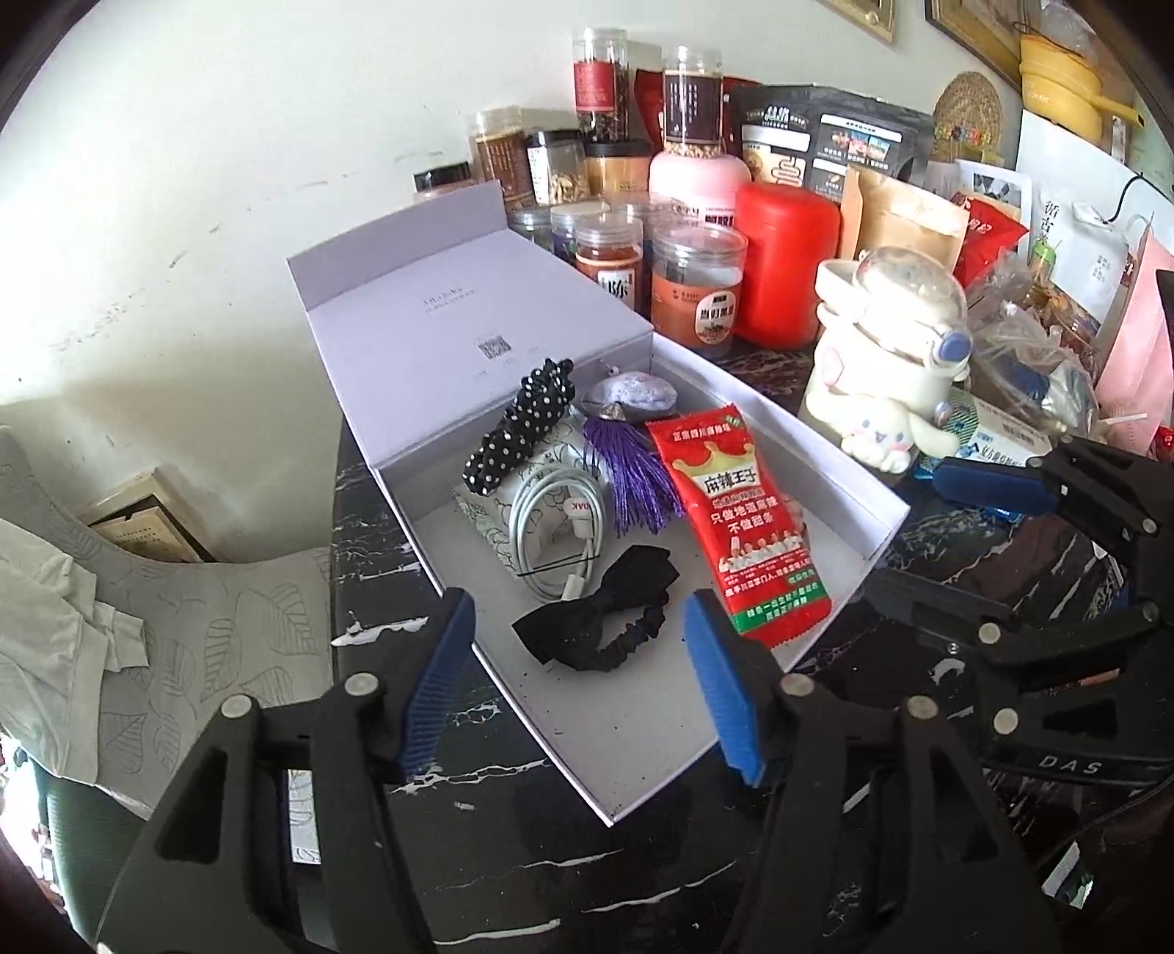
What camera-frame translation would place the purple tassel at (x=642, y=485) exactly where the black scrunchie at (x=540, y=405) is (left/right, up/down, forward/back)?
left: 2.3 inches, up: 1.9 inches, forward: 0.8 inches
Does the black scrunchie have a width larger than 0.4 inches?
yes
